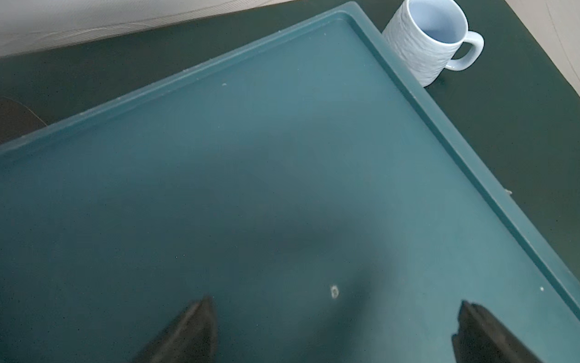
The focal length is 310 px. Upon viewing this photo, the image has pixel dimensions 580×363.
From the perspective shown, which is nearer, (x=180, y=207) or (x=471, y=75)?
(x=180, y=207)

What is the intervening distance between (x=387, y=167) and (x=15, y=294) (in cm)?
12.7

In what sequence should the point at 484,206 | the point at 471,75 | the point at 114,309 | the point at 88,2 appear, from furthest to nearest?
the point at 471,75 → the point at 88,2 → the point at 484,206 → the point at 114,309

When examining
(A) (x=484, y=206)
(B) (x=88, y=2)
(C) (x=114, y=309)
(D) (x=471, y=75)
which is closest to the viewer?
(C) (x=114, y=309)

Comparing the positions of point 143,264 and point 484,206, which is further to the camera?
point 484,206

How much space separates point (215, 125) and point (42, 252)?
63 millimetres

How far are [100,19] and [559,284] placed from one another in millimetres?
455

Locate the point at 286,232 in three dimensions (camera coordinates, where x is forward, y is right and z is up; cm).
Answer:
(11.9, 0.0, -1.7)

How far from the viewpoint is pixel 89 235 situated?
11.1 centimetres

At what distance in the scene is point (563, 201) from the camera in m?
0.40

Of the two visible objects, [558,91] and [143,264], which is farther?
[558,91]

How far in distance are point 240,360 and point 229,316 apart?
0.50 inches

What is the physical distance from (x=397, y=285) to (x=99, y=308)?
0.10 metres

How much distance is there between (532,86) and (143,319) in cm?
60.5

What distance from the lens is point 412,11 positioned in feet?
1.22

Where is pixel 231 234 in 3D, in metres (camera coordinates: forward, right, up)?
(0.117, -0.019, -0.017)

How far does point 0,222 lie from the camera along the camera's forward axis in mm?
109

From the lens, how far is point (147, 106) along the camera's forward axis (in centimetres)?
12.5

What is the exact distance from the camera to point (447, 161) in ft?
0.45

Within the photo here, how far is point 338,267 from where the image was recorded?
0.385ft

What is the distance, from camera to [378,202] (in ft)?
0.41

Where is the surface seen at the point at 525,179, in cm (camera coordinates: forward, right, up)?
(40.1, 34.1, 0.2)

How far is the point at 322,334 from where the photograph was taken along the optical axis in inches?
4.34
